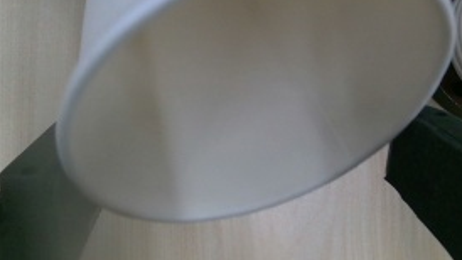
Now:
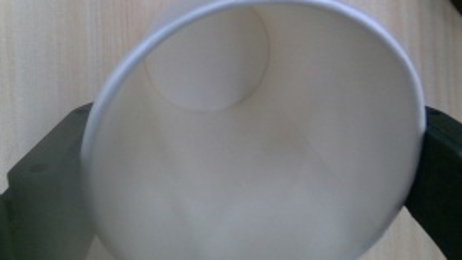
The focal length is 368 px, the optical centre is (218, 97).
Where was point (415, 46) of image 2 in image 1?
hidden
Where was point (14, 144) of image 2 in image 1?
hidden
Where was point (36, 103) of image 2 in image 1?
hidden
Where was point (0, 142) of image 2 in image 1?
hidden
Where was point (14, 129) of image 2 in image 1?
hidden
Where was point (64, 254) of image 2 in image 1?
on the gripper
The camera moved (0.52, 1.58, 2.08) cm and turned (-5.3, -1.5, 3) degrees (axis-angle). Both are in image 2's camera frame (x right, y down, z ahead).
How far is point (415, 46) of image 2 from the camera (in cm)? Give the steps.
Same point in image 1: hidden, so can't triangulate
Depth ~ 17.8 cm
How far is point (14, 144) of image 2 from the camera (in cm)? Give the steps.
Same point in image 1: hidden, so can't triangulate
Depth ~ 16.5 cm
